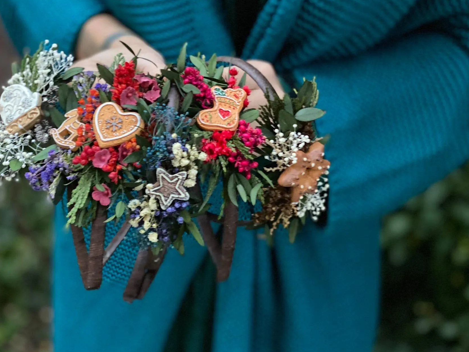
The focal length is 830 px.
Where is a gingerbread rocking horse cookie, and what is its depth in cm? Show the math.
Position in the image: (67, 131)
Edges: (61, 147), (75, 109)
Apparent size = √((75 - 61)² + (147 - 109)²) = 40 px
True size ≈ 3.1 cm
Depth = focal length · true size / apparent size = 830 · 3.1 / 40 = 64.3 cm
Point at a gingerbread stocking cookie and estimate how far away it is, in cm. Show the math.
Position in the image: (222, 110)
Edges: (204, 130), (242, 89)
Apparent size = √((242 - 204)² + (130 - 89)²) = 56 px
True size ≈ 4.2 cm
Depth = focal length · true size / apparent size = 830 · 4.2 / 56 = 62.2 cm
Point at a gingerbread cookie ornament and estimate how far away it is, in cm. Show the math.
Position in the image: (305, 172)
Edges: (291, 199), (324, 145)
Apparent size = √((324 - 291)² + (199 - 145)²) = 63 px
True size ≈ 5.0 cm
Depth = focal length · true size / apparent size = 830 · 5.0 / 63 = 65.9 cm
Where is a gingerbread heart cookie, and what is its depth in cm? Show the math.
Position in the image: (115, 125)
Edges: (93, 125), (143, 125)
Apparent size = 143 - 93 = 50 px
True size ≈ 3.7 cm
Depth = focal length · true size / apparent size = 830 · 3.7 / 50 = 61.4 cm
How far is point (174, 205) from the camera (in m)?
0.61
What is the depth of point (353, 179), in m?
0.74
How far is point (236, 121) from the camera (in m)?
0.62
